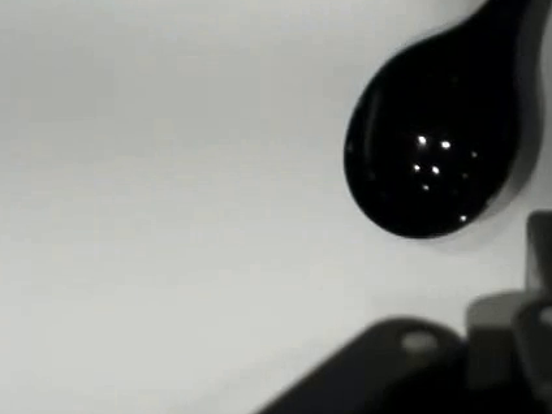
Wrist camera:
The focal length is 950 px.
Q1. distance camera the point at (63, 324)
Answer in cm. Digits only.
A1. 41.9

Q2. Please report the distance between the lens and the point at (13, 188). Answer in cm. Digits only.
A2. 41.0

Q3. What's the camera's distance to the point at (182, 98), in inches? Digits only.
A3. 14.4

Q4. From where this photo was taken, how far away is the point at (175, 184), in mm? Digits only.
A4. 378

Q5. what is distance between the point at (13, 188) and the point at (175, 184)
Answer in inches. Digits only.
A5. 2.9

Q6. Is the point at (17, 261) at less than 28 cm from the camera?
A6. No

